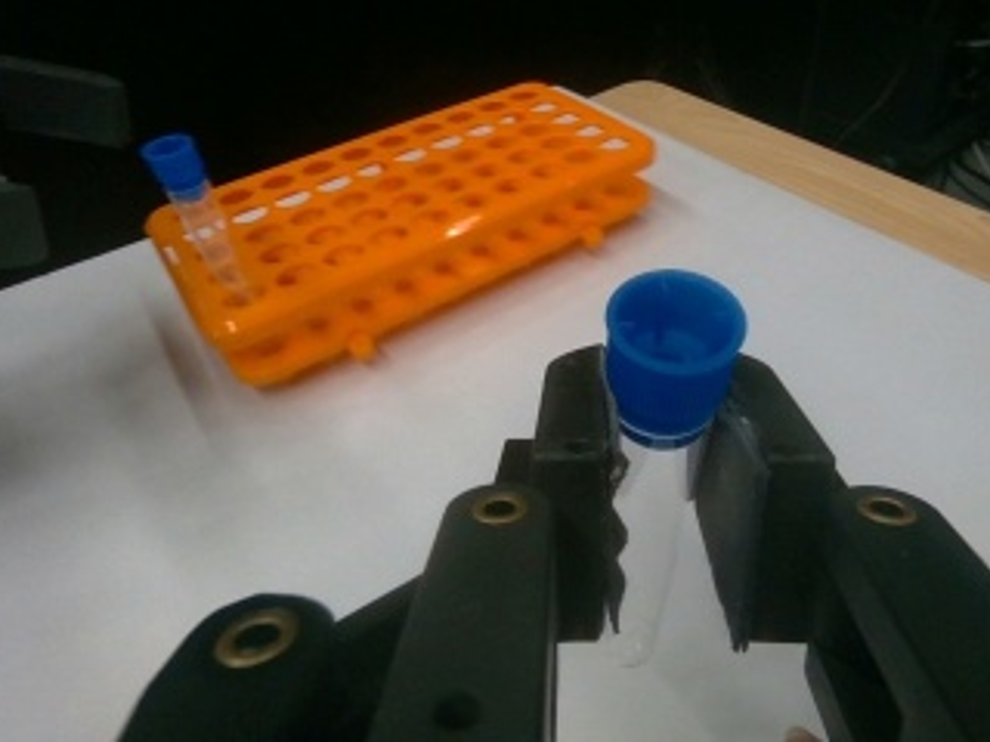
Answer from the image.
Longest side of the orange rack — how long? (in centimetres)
23.6 centimetres
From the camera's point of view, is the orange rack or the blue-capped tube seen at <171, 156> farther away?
The orange rack
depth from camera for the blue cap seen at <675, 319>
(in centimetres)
7.3 centimetres
